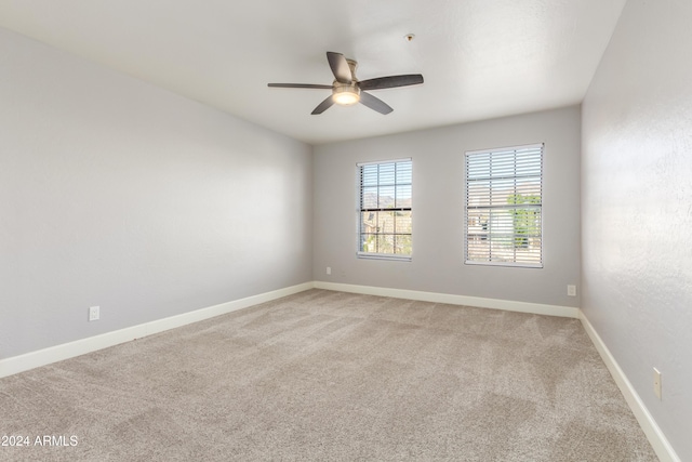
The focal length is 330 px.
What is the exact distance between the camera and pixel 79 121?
295 centimetres

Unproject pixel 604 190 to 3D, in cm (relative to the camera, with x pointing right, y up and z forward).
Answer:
(216, 33, 276)

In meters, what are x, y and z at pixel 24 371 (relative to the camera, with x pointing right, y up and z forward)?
(-2.49, -1.09, 2.56)

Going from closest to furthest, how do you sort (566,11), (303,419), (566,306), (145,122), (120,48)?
(303,419), (566,11), (120,48), (145,122), (566,306)

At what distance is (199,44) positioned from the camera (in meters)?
2.77

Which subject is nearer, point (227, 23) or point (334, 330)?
point (227, 23)

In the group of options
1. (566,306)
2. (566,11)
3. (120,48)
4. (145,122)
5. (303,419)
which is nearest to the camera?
(303,419)

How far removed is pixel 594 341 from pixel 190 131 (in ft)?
15.9

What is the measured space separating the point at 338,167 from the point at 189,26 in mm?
3534

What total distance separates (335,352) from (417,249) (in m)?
2.59

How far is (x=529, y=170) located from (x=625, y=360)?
2859 millimetres

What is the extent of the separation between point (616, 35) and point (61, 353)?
5.08m

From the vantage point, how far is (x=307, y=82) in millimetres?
3486

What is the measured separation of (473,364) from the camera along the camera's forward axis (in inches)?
108

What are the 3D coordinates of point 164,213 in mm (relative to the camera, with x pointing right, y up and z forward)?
(-2007, 192, 3662)

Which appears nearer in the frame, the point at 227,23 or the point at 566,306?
the point at 227,23

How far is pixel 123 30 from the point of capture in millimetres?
2566

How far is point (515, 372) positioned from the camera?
257 cm

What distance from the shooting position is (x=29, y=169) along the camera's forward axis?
8.67 ft

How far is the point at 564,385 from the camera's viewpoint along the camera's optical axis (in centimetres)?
235

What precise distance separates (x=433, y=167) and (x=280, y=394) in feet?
12.8

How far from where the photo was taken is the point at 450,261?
4891mm

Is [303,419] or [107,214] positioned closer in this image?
[303,419]
